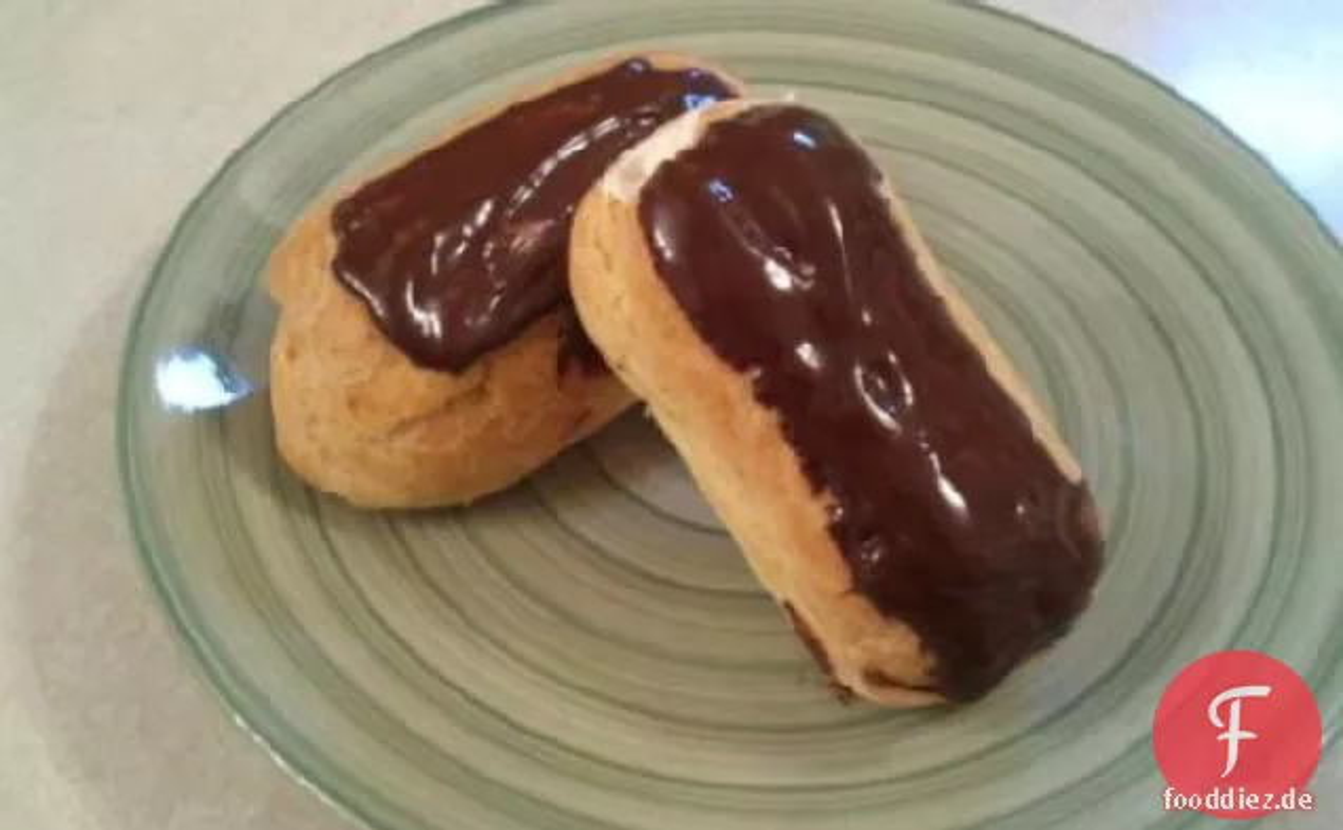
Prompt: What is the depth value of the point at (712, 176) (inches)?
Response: 16.9

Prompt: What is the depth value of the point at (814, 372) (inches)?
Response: 16.3

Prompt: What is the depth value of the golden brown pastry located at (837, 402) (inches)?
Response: 16.3

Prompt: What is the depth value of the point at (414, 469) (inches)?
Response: 18.1

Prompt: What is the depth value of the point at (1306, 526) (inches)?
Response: 18.1

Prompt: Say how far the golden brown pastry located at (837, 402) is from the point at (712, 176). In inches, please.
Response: 1.9

